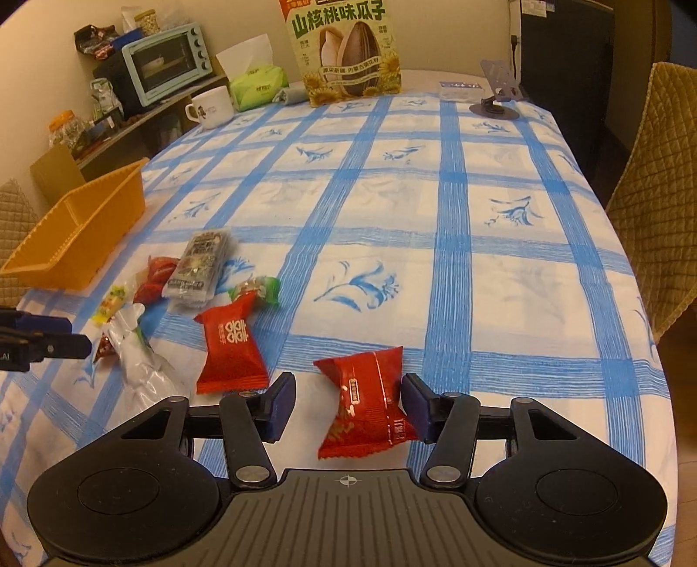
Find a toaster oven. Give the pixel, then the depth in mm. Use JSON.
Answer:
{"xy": [168, 63], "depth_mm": 950}

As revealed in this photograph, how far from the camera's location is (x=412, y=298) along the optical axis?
0.219m

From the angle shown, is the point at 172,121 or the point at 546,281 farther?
the point at 172,121

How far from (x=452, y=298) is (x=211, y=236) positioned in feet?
0.684

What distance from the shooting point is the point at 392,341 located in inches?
7.87

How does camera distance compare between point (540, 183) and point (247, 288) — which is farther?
point (540, 183)

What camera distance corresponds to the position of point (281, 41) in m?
1.036

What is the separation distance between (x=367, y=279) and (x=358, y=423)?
0.130 metres

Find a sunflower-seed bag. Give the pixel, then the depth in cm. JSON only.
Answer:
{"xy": [346, 48], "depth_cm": 47.2}

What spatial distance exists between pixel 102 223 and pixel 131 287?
0.387 feet

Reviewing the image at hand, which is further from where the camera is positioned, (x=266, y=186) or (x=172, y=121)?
(x=172, y=121)

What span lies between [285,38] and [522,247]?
1.377 m

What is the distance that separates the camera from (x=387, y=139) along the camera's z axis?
39.7 centimetres

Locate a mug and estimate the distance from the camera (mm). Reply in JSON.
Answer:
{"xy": [211, 107], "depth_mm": 568}

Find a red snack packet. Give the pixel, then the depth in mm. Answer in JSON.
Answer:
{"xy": [366, 406], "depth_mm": 126}

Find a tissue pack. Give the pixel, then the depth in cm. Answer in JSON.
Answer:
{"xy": [257, 83], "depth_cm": 62.5}

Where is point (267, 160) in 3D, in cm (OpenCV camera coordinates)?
(-11.1, -19.5, 41.1)

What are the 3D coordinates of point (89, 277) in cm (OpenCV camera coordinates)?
(-31.5, -3.0, 30.4)

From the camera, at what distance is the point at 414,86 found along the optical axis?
23.07 inches

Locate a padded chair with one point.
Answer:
(662,183)

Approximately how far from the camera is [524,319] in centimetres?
19.2

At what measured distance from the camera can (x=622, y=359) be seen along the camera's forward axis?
15.6 cm

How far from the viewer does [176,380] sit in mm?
197
